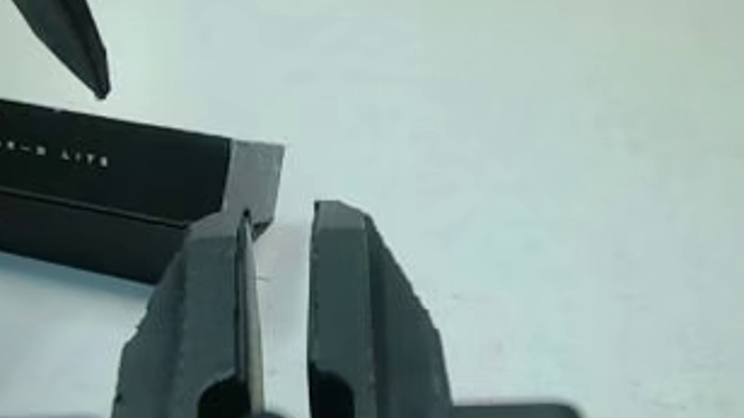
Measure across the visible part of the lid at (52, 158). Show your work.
True size ≈ 2.5 cm
Edges: (46, 196), (60, 112)
Size in the image = sqrt((60 - 46)^2 + (196 - 112)^2) = 85 px
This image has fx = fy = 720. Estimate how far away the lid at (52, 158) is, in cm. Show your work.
Distance from the camera = focal length * true size / size in the image = 720 * 2.5 / 85 = 21.2 cm
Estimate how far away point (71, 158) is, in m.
0.21
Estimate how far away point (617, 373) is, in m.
0.19
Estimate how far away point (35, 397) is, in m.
0.18
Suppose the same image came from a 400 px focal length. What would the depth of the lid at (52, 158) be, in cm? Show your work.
Distance from the camera = focal length * true size / size in the image = 400 * 2.5 / 85 = 11.8 cm
